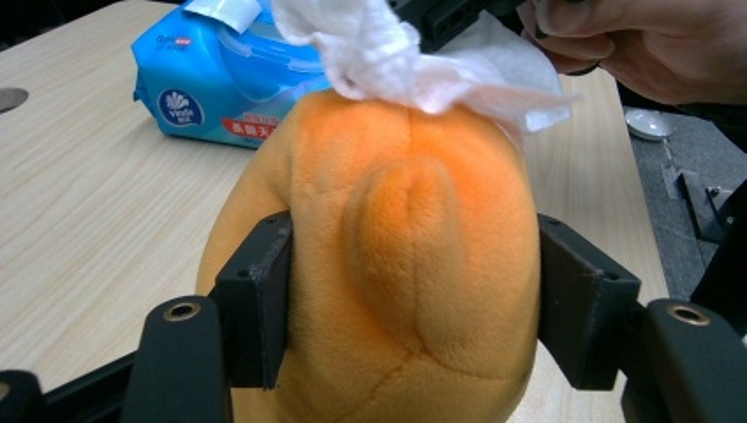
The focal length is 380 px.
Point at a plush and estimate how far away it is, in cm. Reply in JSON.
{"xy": [397, 180], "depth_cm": 7.6}
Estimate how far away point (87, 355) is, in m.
0.18
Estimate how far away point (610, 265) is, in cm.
7.4
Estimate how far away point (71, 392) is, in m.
0.06
